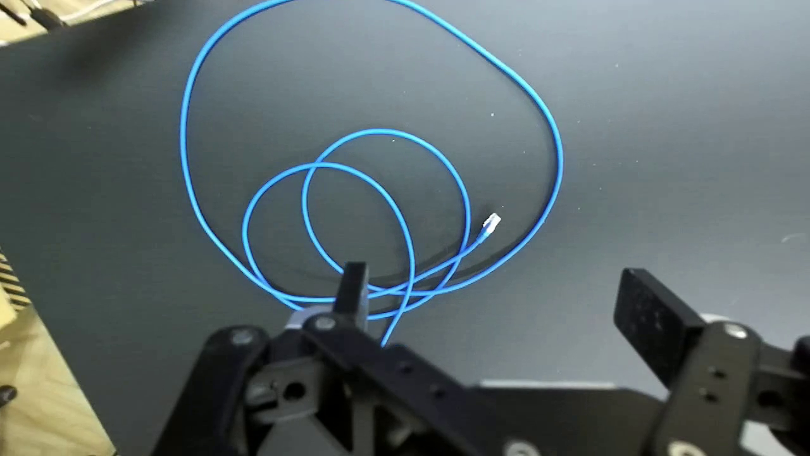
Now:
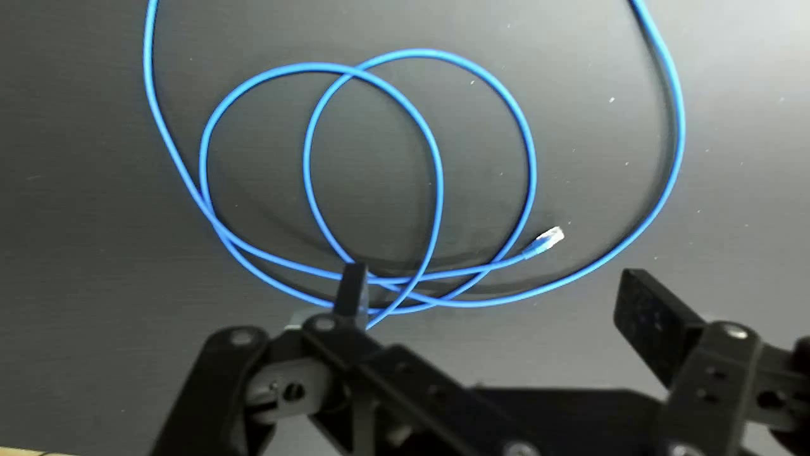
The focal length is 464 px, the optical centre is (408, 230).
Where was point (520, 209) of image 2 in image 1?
[463, 210]
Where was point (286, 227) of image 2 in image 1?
[314, 275]
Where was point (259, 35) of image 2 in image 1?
[251, 164]
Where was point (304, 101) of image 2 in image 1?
[293, 192]
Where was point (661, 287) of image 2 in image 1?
on the gripper
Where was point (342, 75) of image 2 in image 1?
[309, 169]
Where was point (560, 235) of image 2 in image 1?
[498, 218]
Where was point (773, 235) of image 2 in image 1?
[661, 164]
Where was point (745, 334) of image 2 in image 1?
on the gripper
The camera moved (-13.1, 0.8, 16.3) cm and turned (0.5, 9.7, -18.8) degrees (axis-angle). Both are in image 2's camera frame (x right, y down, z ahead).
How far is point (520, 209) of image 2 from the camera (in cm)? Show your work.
Same point in image 1: (463, 210)
Lens distortion: small
Without the rotation = (463, 210) rotated by (-0.5, -9.7, 18.8) degrees = (388, 220)
Shift in x = 388 − 520 = -132 px
Pixels from centre = 388 − 408 = -20 px
Depth = (focal length × move right − pixels from centre × move ahead) ÷ shift = (464 × (-13.1) − (-20) × 16.3) ÷ (-132) = (-6078.4 − (-326)) ÷ (-132) = -5752.4 ÷ (-132) = 43.6 cm
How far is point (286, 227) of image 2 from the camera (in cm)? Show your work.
Same point in image 1: (314, 275)
Lens distortion: small
Without the rotation = (314, 275) rotated by (-0.5, -9.7, 18.8) degrees = (219, 234)
Shift in x = 219 − 286 = -67 px
Pixels from centre = 219 − 408 = -189 px
Depth = (focal length × move right − pixels from centre × move ahead) ÷ shift = (464 × (-13.1) − (-189) × 16.3) ÷ (-67) = (-6078.4 − (-3080.7)) ÷ (-67) = -2997.7 ÷ (-67) = 44.7 cm
